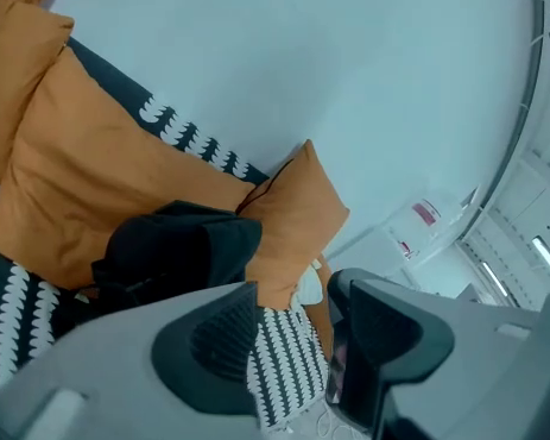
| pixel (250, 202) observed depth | 55.2 centimeters. |
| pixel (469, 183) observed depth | 125.8 centimeters. |
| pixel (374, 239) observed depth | 111.0 centimeters. |
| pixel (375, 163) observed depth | 71.2 centimeters. |
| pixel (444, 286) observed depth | 343.1 centimeters. |
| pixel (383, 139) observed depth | 62.1 centimeters. |
